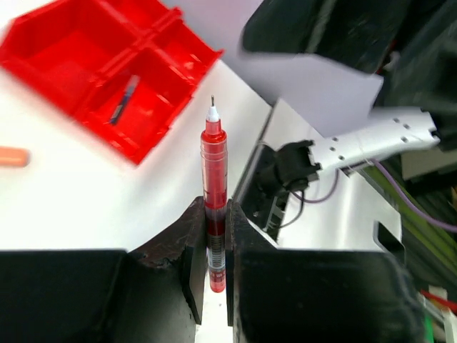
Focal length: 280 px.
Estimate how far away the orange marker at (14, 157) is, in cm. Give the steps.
True size ≈ 2.4 cm
Edge pixels: (14, 148), (14, 166)
Size in pixels = 166 - 148 = 18 px
Distance = focal length * true size / size in pixels = 280 * 2.4 / 18 = 37.3 cm
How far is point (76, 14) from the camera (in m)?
0.46
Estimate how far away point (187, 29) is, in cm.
61.7
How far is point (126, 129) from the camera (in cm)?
48.7
